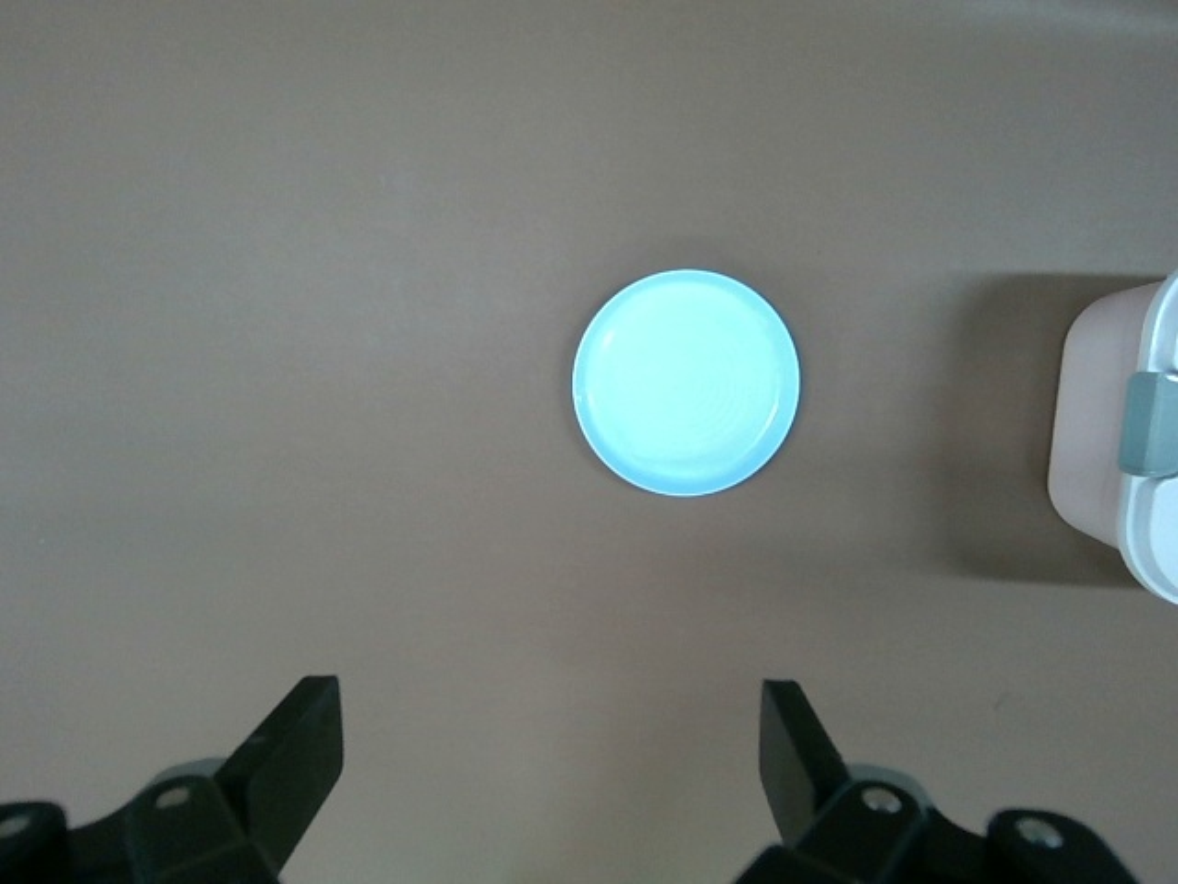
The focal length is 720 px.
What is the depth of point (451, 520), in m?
0.634
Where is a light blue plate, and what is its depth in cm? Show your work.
Position in the image: (685, 369)
Edge pixels: (606, 463), (766, 303)
Span in the image = √((766 - 606)² + (463 - 303)²) = 226 px
True span ≈ 18.6 cm
Depth = focal length × true span / span in the image = 720 × 18.6 / 226 = 59.3 cm
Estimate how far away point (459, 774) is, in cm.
66.4
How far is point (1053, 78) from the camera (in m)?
0.563
